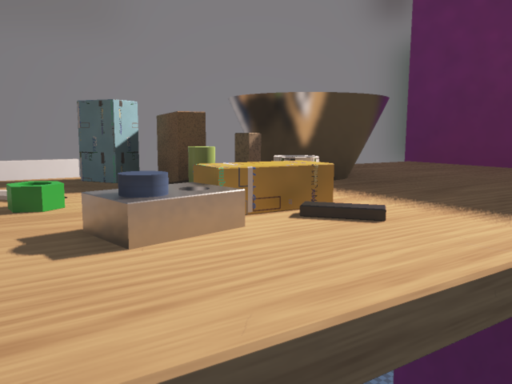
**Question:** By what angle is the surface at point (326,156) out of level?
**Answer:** 64°.

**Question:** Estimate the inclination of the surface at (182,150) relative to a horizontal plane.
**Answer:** 90°.

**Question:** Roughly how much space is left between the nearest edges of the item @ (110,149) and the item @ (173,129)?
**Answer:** 0.030 metres.

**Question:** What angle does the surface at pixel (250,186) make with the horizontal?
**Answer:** 90°.

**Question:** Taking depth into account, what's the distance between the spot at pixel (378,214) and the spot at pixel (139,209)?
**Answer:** 0.170 metres.

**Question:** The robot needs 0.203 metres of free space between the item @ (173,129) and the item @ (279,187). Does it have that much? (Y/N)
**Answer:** N.

